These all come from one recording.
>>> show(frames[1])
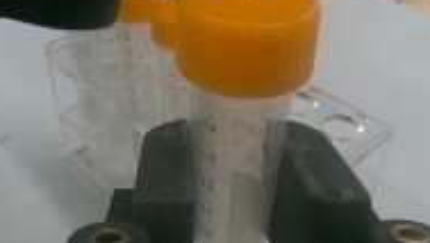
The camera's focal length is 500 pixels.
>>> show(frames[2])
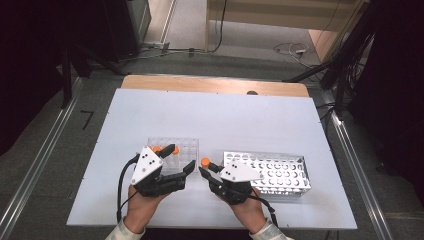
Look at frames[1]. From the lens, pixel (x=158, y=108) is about 215 mm away.
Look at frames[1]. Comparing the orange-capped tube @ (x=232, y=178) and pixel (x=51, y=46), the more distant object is pixel (x=51, y=46).
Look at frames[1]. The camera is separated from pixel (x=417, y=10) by 459 mm.
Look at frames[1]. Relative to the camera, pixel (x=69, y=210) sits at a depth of 258 mm.
